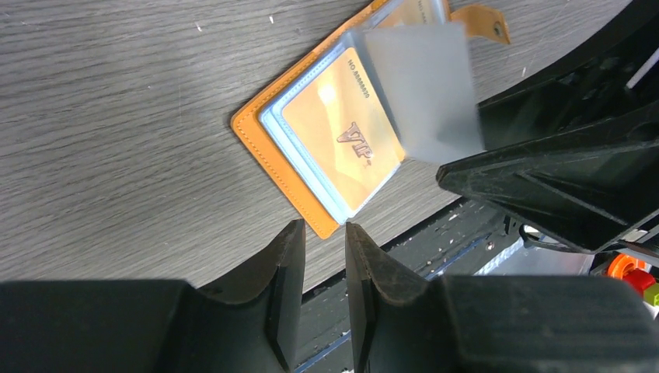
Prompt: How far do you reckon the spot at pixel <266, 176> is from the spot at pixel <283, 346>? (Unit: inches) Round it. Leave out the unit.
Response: 5

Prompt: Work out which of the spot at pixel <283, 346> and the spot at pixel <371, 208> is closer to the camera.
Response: spot at pixel <283, 346>

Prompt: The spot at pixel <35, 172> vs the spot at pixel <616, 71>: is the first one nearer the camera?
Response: yep

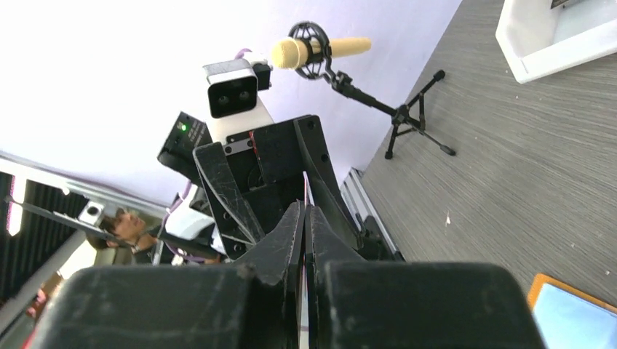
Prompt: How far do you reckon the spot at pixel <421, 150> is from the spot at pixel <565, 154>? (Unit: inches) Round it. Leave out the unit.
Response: 10

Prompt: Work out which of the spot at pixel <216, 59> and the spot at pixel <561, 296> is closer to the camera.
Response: spot at pixel <561, 296>

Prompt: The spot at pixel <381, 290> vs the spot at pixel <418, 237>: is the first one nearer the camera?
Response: yep

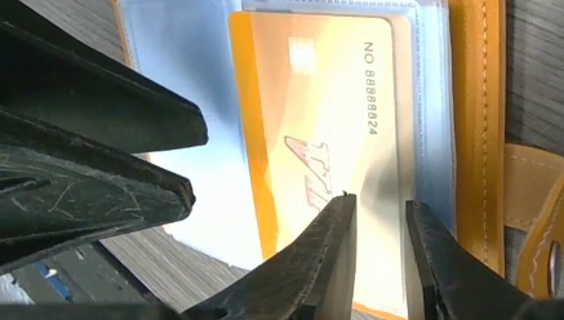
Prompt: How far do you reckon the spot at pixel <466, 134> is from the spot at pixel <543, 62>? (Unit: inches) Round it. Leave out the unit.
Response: 1

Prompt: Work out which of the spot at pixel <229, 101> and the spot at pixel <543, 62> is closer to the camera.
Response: spot at pixel <543, 62>

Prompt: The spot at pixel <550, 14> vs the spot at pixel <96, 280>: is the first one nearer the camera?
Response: yep

